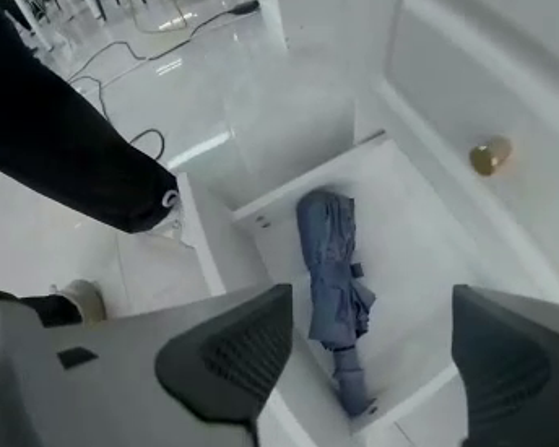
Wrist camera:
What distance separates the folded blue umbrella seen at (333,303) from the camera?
315 millimetres
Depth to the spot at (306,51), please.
700 millimetres
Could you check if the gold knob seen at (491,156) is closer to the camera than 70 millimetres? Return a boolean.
false
